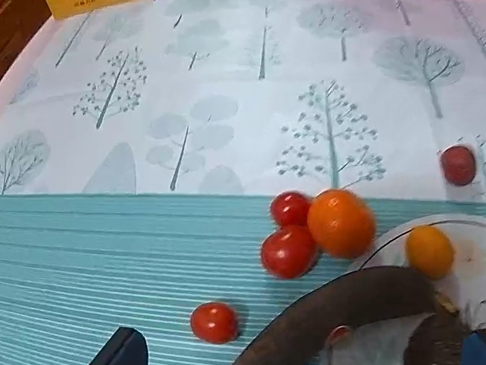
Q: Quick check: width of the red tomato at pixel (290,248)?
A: 3.5 cm
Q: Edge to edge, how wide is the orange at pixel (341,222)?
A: 4.5 cm
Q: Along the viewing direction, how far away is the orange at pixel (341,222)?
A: 22.8 cm
